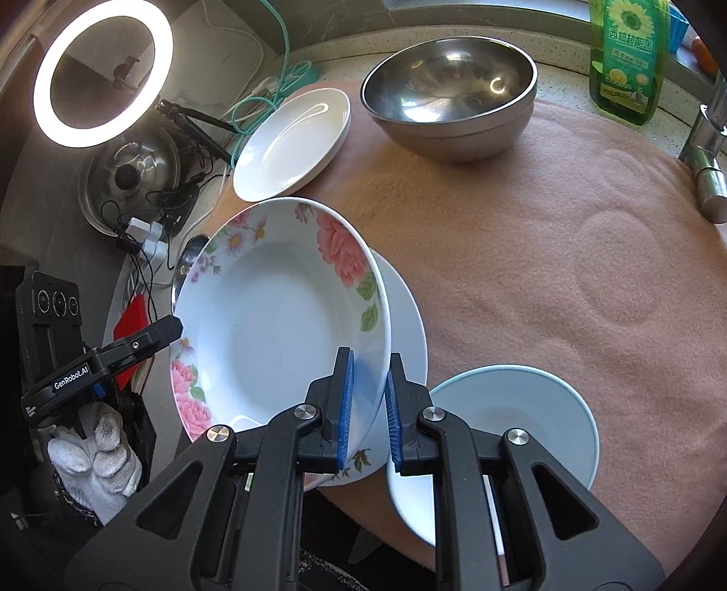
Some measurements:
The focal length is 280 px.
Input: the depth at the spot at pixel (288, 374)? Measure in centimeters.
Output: The spot at pixel (288, 374) sits about 15.9 cm away.
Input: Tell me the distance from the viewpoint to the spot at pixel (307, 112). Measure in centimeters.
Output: 32.2 cm from the camera.
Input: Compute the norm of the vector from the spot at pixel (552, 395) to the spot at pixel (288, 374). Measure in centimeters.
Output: They're about 14.7 cm apart.
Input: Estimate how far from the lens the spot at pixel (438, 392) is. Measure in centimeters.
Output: Maybe 12.7 cm.
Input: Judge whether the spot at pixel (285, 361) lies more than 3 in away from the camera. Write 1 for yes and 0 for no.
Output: 1
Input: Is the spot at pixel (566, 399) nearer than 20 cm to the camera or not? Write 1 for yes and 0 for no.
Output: 1
